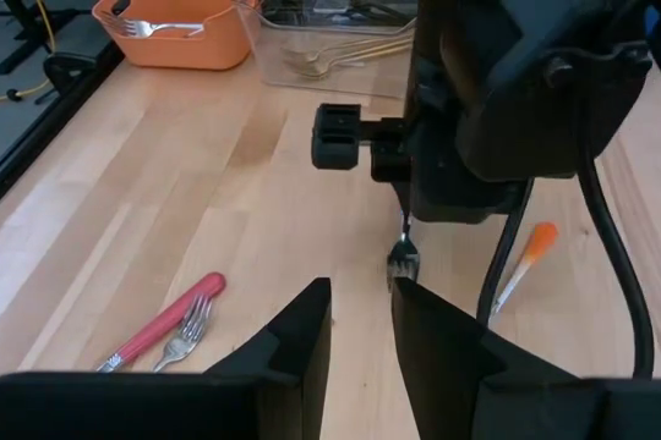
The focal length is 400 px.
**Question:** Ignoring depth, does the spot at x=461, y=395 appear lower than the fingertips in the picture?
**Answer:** yes

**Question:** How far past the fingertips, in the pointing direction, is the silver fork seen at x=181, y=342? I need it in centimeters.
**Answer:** 16.2 cm

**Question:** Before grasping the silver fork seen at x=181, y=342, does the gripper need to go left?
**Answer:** yes

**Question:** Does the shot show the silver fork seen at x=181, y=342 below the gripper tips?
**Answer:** yes

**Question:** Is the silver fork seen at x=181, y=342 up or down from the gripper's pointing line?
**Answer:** down

